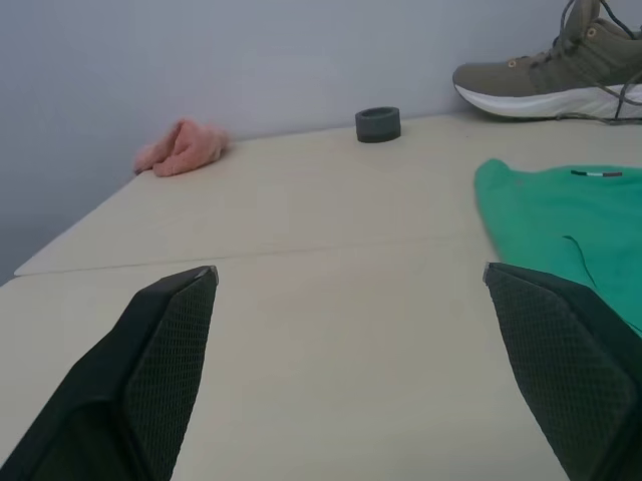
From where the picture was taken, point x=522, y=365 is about 0.085 m away.
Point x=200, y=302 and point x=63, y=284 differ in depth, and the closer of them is point x=200, y=302.
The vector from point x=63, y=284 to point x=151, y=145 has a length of 0.336 m.
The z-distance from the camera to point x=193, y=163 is 0.588 m.
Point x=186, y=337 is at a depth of 0.080 m.
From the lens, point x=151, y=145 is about 0.630 m away.
